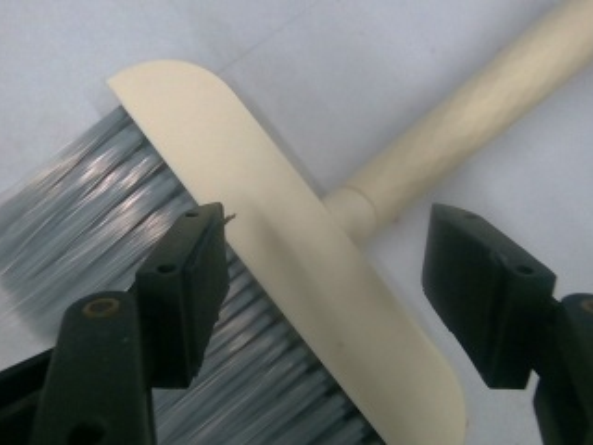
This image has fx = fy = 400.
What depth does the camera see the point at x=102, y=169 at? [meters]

0.131 meters

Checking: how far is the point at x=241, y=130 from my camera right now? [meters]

0.125 meters

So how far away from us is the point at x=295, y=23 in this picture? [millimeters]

155 millimeters

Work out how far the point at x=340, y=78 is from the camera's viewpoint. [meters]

0.154 meters

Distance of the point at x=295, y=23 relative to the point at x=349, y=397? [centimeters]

13.5 centimeters

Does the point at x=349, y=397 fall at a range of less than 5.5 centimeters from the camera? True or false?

false

